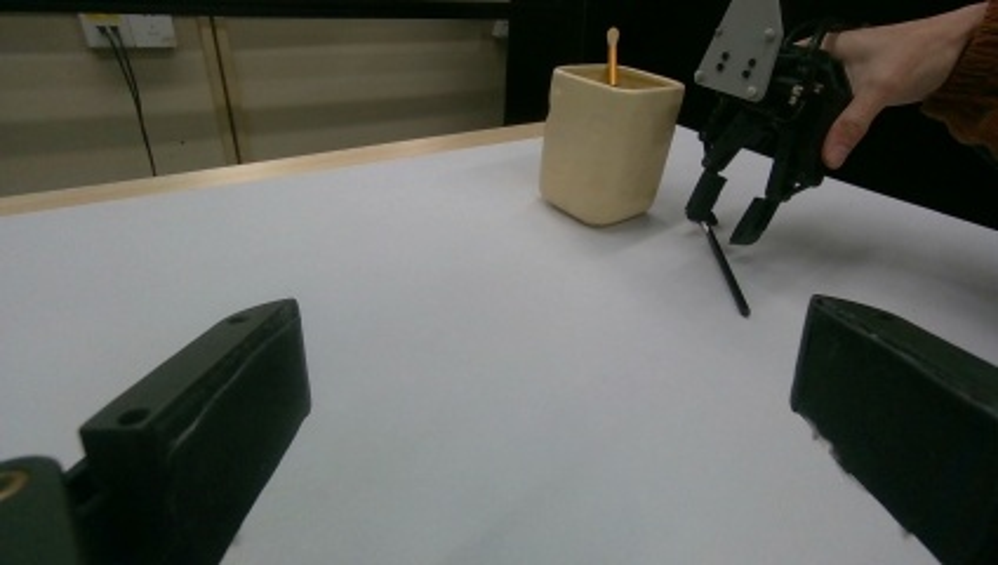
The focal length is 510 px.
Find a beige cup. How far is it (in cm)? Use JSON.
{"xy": [610, 123], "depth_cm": 37.0}
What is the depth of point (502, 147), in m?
0.57
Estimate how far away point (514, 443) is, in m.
0.23
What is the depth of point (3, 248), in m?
0.32
